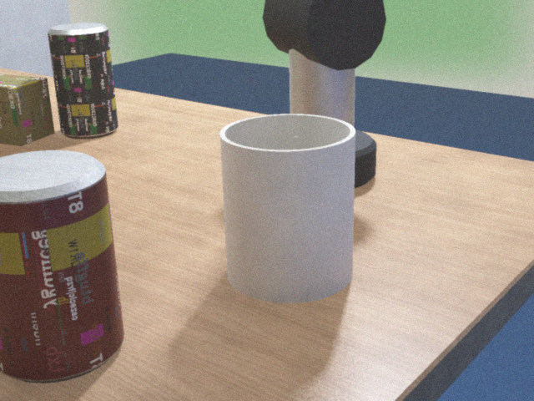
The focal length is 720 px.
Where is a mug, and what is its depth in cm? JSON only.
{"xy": [289, 205], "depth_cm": 43.7}
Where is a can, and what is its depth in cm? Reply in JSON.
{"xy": [56, 267], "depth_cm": 36.2}
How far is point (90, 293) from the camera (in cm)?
37.9
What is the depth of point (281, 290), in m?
0.459
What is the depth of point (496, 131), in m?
4.140
